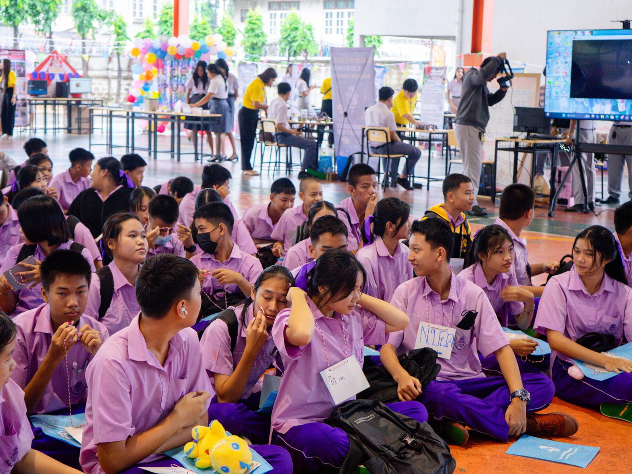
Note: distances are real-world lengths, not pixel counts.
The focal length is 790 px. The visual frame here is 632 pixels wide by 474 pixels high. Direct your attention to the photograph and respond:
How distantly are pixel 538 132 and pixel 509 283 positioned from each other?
594 centimetres

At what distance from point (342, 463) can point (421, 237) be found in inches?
41.1

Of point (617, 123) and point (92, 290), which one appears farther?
point (617, 123)

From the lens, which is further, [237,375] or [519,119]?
[519,119]

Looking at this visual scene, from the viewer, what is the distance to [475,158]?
9231 mm

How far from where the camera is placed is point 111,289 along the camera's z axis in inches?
129

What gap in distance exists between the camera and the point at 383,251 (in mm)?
4091

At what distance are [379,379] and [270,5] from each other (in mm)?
34491

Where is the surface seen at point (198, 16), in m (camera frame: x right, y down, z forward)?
(-5.48, -10.29, 36.70)

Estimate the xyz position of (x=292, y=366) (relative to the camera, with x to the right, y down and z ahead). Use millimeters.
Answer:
(-85, 464, 2802)

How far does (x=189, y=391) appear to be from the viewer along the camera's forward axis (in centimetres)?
253

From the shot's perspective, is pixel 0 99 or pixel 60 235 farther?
pixel 0 99

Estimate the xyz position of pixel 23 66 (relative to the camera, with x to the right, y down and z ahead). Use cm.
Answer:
(-667, -388, 1778)

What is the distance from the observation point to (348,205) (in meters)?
5.36

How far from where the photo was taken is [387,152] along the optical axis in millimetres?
10306

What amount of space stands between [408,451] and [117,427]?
1058 millimetres

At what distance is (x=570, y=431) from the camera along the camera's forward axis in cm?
328

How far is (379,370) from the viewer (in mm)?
3260

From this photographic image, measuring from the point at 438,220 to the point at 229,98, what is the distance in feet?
33.8

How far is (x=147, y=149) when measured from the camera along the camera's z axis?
13967 millimetres

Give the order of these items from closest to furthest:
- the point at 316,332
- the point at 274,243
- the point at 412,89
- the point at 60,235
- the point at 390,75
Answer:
the point at 316,332, the point at 60,235, the point at 274,243, the point at 412,89, the point at 390,75

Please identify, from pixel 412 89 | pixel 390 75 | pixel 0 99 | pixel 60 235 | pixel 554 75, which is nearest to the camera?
pixel 60 235

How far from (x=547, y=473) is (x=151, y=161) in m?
10.6
